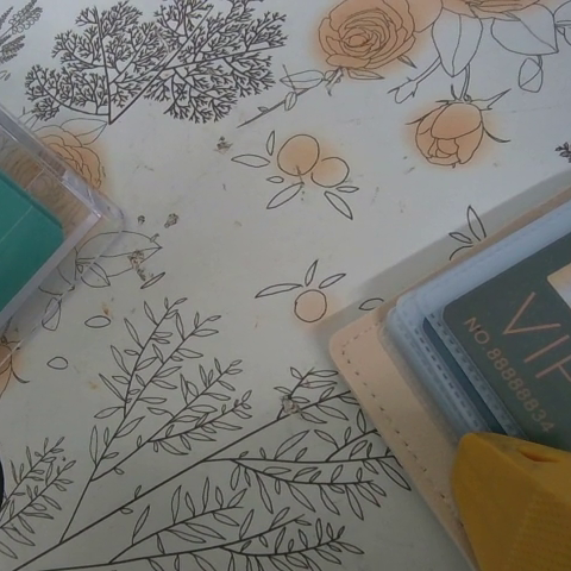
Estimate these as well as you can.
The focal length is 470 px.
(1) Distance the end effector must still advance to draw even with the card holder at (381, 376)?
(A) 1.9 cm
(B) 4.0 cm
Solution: A
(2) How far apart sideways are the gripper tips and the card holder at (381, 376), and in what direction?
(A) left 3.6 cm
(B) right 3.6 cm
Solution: B
